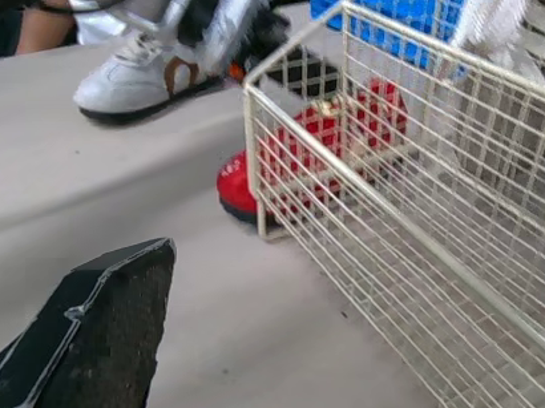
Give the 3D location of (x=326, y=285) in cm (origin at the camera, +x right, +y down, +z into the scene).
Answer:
(3.2, 4.8, 30.5)

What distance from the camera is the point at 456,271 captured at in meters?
0.176

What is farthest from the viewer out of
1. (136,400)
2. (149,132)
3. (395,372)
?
(149,132)

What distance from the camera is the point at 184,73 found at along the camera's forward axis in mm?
493

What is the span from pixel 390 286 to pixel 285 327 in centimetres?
6.5

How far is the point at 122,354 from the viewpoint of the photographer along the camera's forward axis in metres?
0.078

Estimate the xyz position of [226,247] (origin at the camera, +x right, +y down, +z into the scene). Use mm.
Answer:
(-29, 29, 338)

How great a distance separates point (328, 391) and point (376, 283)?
7.4cm

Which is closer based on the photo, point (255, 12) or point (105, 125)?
point (255, 12)

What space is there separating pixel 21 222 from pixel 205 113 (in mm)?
190

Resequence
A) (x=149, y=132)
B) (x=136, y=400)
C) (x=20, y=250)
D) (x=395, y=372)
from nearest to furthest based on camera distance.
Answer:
(x=136, y=400) < (x=395, y=372) < (x=20, y=250) < (x=149, y=132)

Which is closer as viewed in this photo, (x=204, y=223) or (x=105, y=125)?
(x=204, y=223)

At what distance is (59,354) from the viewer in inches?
2.52

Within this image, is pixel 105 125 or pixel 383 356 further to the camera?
pixel 105 125

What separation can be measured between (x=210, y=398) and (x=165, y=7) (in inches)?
9.96

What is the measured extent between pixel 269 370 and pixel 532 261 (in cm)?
17.4

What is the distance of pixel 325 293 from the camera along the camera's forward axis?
0.985 feet

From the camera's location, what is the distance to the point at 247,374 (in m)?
0.259

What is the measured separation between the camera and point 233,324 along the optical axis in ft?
0.935

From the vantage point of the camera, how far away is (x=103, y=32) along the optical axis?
885 millimetres

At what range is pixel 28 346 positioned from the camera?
66mm

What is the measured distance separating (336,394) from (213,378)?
2.41 inches

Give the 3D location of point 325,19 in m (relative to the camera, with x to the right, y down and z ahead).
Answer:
(0.028, -0.099, 0.274)
